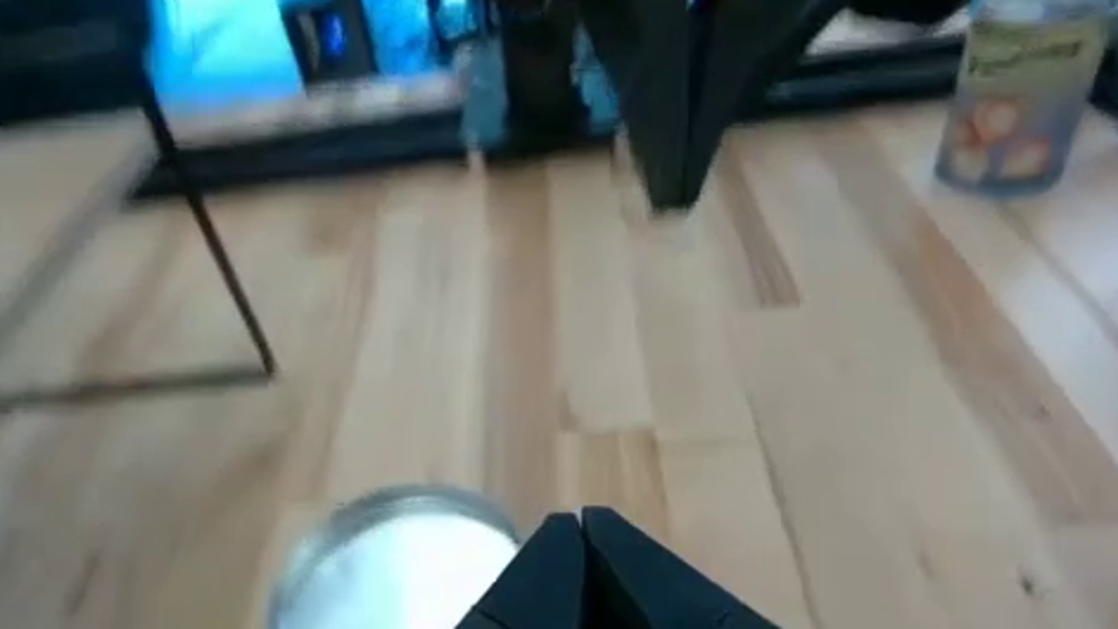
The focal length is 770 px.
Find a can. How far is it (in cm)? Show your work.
Pixel: (1043, 24)
Edges: (962, 67), (1086, 98)
Span in pixels = sqrt((1086 - 962)^2 + (98 - 67)^2) = 128 px
True span: about 6.6 cm
Distance from the camera = focal length * true span / span in pixels = 770 * 6.6 / 128 = 39.7 cm
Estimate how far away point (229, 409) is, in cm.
41.2
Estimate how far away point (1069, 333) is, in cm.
36.2
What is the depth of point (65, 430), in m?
0.420
